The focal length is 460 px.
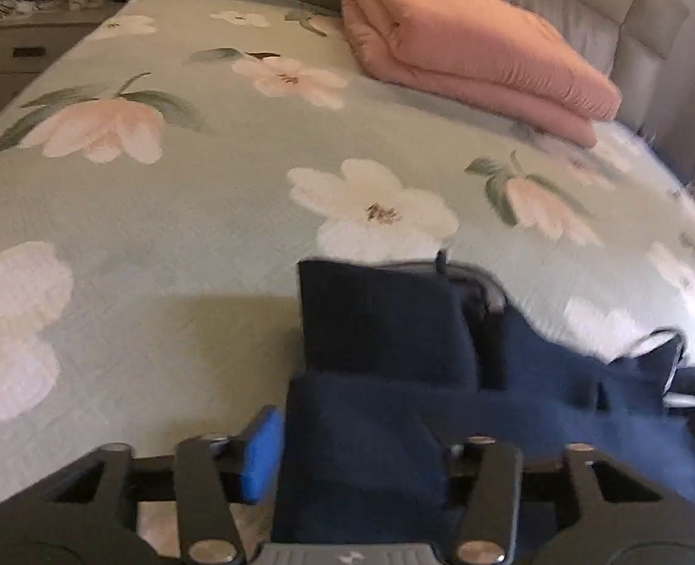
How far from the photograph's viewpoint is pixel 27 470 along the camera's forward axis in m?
0.203

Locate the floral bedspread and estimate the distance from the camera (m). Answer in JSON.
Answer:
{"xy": [167, 216], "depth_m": 0.388}

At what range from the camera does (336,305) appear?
0.310 meters

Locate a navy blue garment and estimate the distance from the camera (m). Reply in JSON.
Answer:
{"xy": [402, 364], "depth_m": 0.284}

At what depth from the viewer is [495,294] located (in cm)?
32.5

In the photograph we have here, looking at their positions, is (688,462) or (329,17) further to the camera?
(329,17)

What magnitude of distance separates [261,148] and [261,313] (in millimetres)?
253

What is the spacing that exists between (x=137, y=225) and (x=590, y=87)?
101.2cm

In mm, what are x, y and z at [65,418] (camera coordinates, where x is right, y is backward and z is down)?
(-173, -234, 81)

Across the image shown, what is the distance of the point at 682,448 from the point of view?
343mm

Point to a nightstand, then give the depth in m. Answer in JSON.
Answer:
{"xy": [23, 50], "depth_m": 0.964}

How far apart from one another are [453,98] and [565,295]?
0.552 metres

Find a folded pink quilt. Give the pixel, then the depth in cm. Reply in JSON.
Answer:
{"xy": [468, 50], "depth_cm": 82.1}

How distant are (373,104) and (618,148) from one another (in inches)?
37.38

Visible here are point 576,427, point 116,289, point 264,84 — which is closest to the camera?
point 576,427

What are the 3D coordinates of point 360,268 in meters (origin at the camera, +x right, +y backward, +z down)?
(0.009, -0.324, -0.010)

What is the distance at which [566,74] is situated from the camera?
882mm

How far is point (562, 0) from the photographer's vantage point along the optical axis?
1.227 meters

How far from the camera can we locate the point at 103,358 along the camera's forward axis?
27.3cm

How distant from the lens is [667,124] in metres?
1.794

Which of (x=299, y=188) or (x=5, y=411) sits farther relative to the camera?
(x=299, y=188)
